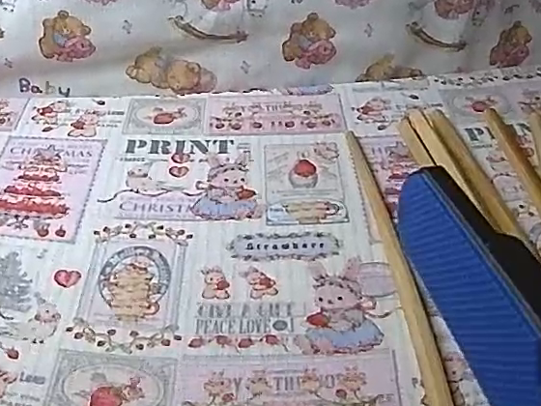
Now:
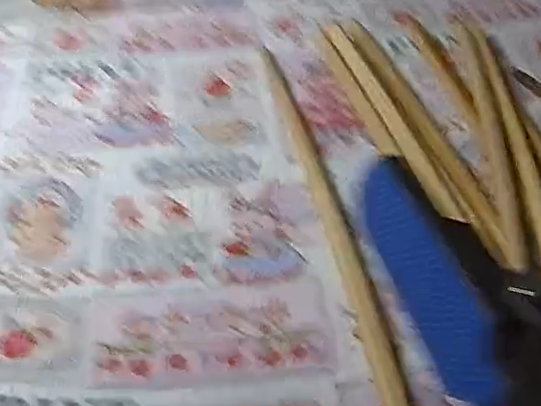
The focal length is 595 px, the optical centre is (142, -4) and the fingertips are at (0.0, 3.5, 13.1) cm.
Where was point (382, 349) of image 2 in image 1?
out of view
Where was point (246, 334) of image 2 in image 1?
[323, 399]
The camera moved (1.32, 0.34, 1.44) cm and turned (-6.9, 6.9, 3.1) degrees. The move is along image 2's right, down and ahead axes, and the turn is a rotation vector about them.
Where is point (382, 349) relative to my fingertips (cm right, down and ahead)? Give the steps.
In image 1: out of view, so can't triangulate
Depth ~ 14.4 cm
Right of the camera ~ 7.2 cm
Down from the camera ~ 10.5 cm
Offset = (right, down, depth) - fingertips = (7.2, 10.5, 14.4) - (0.0, 3.5, 13.1) = (7.2, 7.0, 1.3) cm
Between the fingers? no
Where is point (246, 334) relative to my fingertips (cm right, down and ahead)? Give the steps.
In image 1: (323, 399)
Lens distortion: too large to triangulate
Depth ~ 15.7 cm
Right of the camera ~ 3.2 cm
Down from the camera ~ 10.2 cm
Offset = (right, down, depth) - fingertips = (3.2, 10.2, 15.7) - (0.0, 3.5, 13.1) = (3.2, 6.7, 2.6) cm
Between the fingers? no
